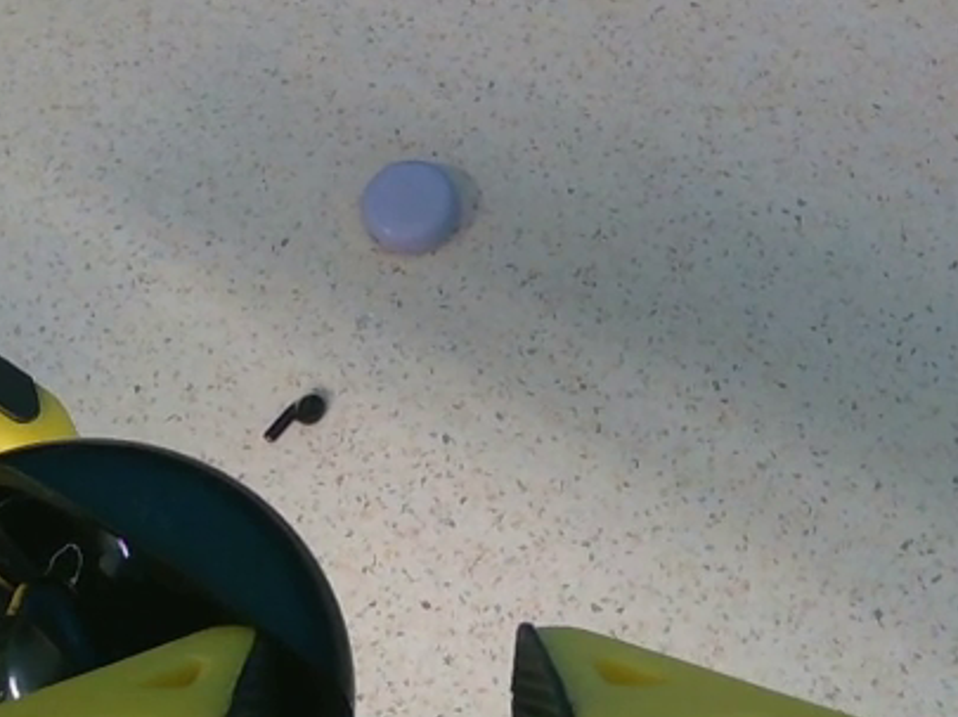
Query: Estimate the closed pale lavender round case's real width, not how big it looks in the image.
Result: 49 millimeters
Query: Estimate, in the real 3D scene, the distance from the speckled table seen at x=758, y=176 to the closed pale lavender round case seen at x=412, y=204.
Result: 171 millimeters
